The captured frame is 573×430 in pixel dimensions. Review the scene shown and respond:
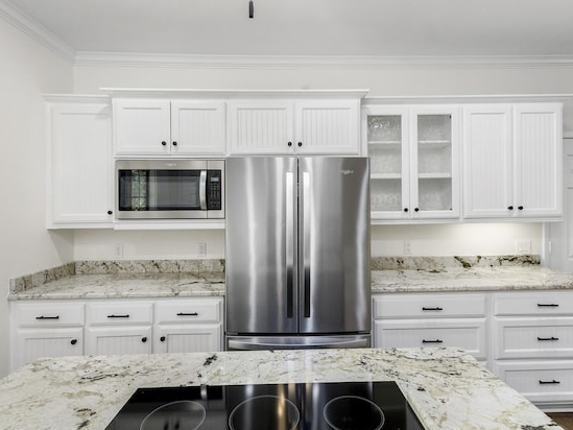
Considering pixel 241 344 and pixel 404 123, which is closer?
pixel 241 344

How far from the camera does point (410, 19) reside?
2.43 m

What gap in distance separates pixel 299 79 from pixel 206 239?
1.61 meters

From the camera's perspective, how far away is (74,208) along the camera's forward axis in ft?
8.77

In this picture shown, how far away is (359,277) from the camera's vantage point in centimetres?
224

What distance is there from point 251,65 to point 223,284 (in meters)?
1.89

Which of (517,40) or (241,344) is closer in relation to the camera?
(241,344)

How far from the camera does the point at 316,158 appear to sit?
7.43ft

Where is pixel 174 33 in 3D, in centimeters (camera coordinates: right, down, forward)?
(-84, -136, 267)

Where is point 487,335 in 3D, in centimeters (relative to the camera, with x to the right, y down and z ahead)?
(139, 83, 236)

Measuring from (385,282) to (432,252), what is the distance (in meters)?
0.80

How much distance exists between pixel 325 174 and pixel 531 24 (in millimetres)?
1920

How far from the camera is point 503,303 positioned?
2347 millimetres

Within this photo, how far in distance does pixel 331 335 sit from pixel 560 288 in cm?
161

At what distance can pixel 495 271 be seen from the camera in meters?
2.80

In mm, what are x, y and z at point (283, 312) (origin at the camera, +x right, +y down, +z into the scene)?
(-18, 624, 2227)

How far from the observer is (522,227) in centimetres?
301

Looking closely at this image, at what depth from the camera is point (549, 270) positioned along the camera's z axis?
2.79 m

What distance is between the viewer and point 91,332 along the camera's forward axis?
232 centimetres

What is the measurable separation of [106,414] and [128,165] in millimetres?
2027
